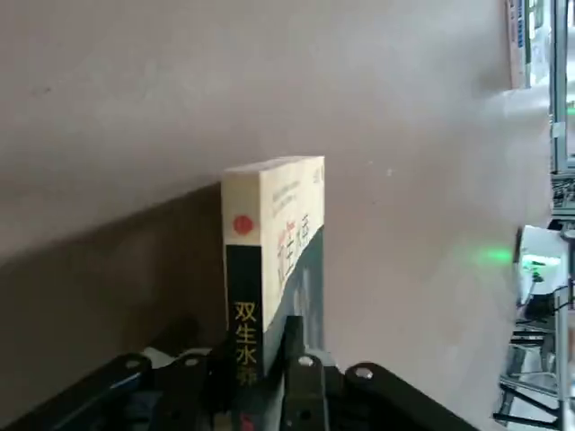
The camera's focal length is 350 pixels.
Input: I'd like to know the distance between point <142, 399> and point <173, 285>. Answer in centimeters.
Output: 11.3
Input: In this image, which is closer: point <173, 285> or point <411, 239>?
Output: point <173, 285>
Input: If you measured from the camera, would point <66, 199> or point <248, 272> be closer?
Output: point <248, 272>
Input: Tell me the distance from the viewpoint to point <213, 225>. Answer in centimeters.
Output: 22.4
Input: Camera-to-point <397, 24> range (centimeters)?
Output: 40.4
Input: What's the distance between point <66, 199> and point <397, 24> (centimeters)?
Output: 40.0
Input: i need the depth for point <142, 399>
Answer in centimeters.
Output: 9.5
